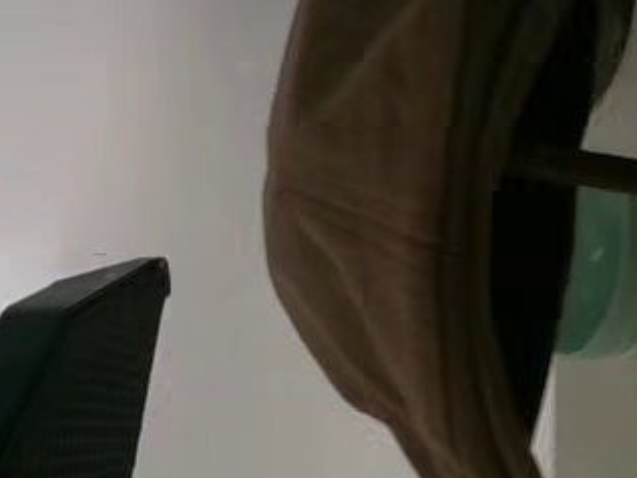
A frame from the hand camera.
whats closer to the camera pixel (451, 199) or pixel (163, 268)
pixel (163, 268)
Give me the depth of pixel (53, 376). I need it in centimetres. A rough figure will do. Leave out the unit.
7
pixel (101, 456) vs pixel (17, 195), which is further away
pixel (17, 195)
